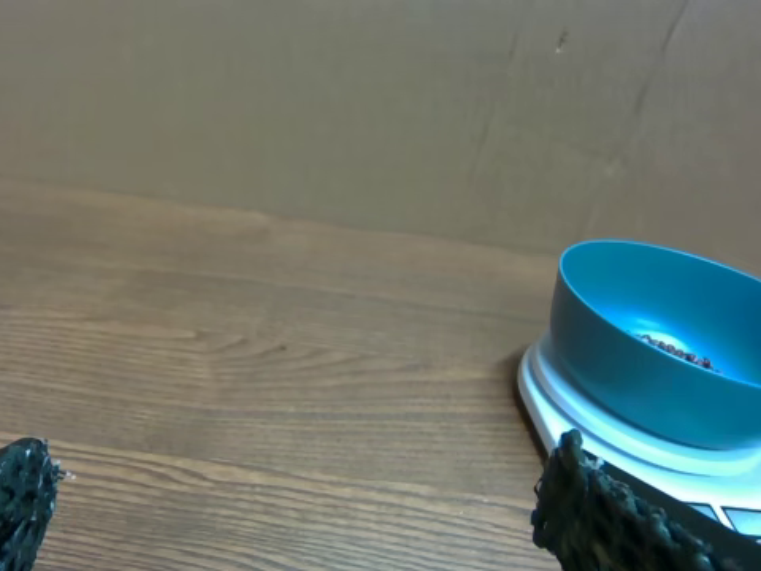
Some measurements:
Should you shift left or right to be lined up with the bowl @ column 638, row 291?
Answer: Right.
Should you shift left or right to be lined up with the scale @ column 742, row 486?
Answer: Right.
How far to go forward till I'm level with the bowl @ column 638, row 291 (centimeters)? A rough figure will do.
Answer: About 28 cm.
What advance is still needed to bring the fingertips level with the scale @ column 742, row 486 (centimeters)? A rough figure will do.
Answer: About 15 cm.
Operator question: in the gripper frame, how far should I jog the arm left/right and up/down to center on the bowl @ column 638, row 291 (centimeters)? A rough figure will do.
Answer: Right: 26 cm / down: 10 cm.
